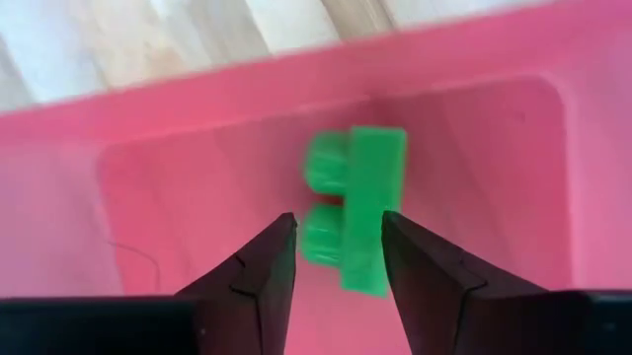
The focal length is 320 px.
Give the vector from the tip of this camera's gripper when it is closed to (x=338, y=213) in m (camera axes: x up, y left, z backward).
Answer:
(0.001, -0.001, -0.037)

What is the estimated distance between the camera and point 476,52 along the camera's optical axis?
14.3 cm

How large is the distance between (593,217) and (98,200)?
26.6 centimetres

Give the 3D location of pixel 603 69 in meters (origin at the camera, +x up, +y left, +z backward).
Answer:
(0.045, -0.123, -0.135)

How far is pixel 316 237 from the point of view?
0.477ft

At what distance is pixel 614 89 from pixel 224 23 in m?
0.180

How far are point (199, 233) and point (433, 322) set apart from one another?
144 mm

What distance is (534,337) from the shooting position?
43 mm

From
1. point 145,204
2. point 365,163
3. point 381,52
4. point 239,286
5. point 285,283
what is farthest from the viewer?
point 145,204

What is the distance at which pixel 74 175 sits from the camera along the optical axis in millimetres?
197

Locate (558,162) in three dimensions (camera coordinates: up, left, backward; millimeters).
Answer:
(5, -109, -142)

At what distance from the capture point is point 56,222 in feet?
0.675

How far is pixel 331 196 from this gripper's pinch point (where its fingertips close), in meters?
0.054

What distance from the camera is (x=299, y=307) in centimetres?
17.5

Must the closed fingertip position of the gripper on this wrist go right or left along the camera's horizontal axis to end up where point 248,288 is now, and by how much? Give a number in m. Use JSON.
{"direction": "left", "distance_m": 0.023}

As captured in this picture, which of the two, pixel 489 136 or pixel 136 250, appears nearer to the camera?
pixel 489 136

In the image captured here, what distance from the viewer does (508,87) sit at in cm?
14.2

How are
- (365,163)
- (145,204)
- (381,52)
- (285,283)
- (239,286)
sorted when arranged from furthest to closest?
(145,204), (381,52), (365,163), (285,283), (239,286)

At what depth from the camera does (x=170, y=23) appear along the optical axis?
0.552ft

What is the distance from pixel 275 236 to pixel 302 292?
3.96 inches

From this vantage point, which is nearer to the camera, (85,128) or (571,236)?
(571,236)

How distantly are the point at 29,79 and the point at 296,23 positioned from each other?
0.549 ft

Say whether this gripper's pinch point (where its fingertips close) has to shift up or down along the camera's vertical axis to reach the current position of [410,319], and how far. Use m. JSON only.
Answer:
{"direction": "down", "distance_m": 0.019}

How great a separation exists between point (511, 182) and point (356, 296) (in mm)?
93

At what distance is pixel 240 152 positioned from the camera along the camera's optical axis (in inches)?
6.70

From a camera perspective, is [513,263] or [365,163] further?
[513,263]

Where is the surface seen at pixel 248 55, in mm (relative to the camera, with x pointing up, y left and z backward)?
(60, 33, -163)
